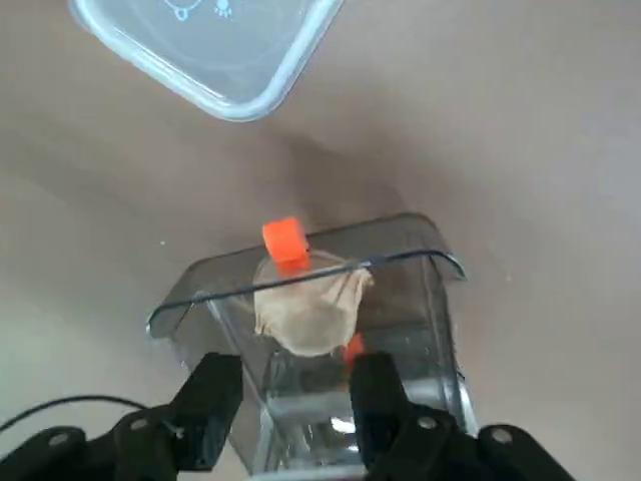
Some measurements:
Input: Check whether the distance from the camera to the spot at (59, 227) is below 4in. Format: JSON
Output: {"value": false}
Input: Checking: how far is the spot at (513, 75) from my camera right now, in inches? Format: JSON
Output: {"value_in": 7.7}
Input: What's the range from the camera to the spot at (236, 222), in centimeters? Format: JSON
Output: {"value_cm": 24.4}
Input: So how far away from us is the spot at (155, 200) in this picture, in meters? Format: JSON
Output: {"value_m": 0.239}
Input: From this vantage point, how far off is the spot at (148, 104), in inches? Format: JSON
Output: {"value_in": 8.3}
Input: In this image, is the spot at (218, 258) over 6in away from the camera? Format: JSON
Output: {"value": true}
